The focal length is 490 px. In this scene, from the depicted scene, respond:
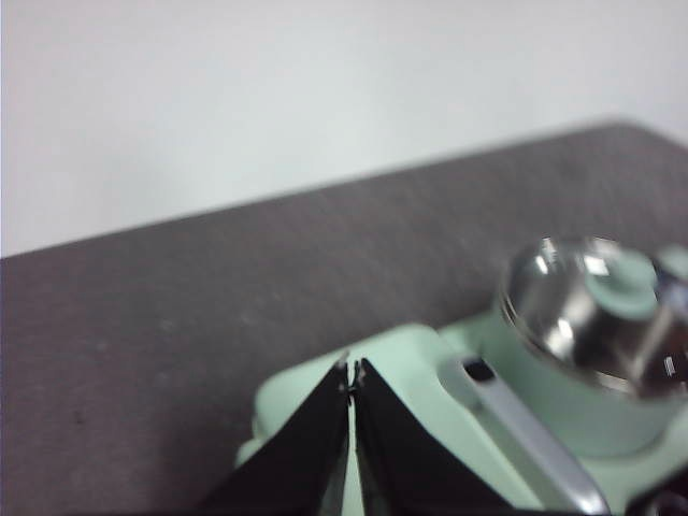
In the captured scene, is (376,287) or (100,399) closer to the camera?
(100,399)

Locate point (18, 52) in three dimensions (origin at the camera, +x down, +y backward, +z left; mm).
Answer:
(-212, -501, 342)

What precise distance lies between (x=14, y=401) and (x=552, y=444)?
1.493ft

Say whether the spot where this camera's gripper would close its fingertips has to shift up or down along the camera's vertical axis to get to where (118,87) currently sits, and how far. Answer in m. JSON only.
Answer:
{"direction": "up", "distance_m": 0.222}

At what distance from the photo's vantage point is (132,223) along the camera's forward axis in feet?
2.15

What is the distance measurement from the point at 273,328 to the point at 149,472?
179 mm

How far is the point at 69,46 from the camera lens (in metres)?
0.52

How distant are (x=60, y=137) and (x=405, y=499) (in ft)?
2.04

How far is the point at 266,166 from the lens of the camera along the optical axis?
699 mm

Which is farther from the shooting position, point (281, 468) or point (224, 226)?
point (224, 226)

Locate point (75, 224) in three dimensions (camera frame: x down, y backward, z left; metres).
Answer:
(-0.044, -0.623, 0.350)

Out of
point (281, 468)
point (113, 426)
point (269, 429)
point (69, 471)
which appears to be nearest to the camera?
point (281, 468)

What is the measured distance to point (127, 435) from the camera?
0.43m

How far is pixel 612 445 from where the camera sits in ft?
1.15

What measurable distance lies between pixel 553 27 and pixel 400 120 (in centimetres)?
29.5

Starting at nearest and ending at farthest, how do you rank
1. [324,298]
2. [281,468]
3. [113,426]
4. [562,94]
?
[281,468] → [113,426] → [324,298] → [562,94]

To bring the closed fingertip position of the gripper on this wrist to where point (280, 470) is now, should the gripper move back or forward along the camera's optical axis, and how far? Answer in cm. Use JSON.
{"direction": "back", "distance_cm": 5.7}

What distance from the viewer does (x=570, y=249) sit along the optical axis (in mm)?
416

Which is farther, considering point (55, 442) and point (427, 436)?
point (55, 442)

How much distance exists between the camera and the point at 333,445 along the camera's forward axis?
0.09 metres

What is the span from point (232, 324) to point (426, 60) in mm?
473

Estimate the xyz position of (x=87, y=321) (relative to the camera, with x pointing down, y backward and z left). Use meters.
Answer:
(0.068, -0.525, 0.283)

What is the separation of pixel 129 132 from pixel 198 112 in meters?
0.09

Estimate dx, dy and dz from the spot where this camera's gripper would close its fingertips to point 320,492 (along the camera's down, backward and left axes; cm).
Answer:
(1.1, 5.3, 0.5)

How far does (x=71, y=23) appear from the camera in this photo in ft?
1.67

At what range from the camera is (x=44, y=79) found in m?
0.52

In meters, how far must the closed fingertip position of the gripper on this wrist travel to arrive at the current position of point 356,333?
0.39
